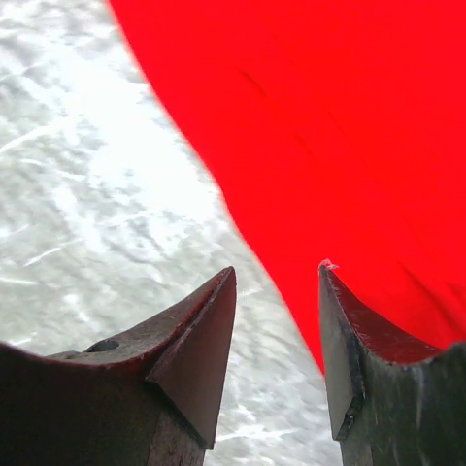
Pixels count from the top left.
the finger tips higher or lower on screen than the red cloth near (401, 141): lower
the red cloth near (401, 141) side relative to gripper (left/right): right
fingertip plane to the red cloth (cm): 9.5
